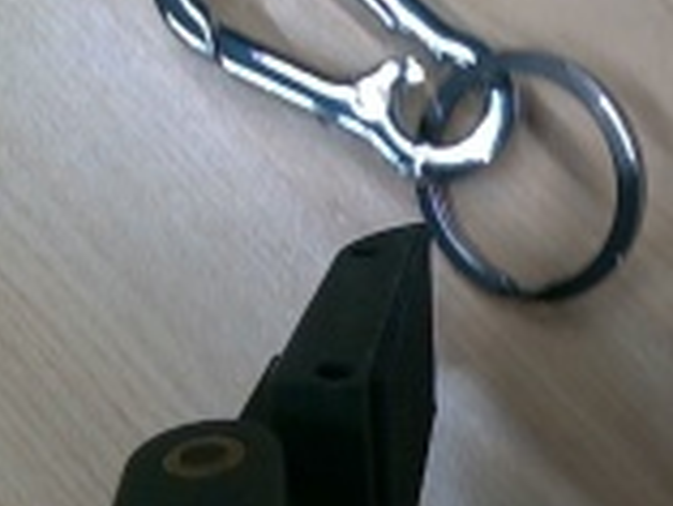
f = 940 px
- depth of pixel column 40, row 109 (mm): 134
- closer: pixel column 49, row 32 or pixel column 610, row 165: pixel column 610, row 165
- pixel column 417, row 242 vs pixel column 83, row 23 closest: pixel column 417, row 242
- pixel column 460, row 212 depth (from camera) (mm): 117
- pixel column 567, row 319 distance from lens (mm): 113
